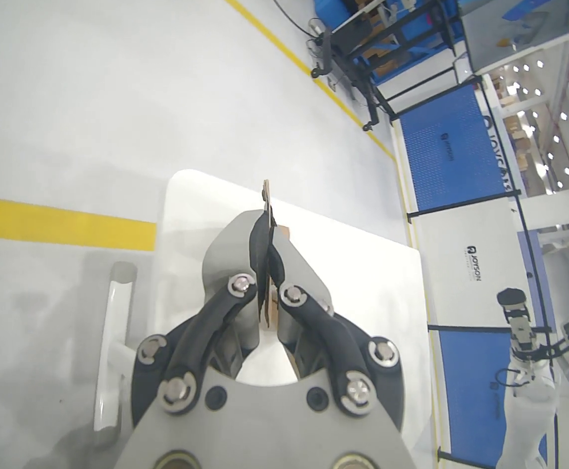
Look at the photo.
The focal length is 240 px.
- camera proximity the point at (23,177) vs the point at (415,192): point at (23,177)
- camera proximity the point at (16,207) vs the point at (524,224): point at (16,207)
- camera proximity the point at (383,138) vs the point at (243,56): point at (243,56)
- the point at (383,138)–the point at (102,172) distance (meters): 3.37
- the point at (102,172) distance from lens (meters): 0.71
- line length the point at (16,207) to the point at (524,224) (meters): 3.84
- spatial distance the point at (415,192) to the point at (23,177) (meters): 3.86
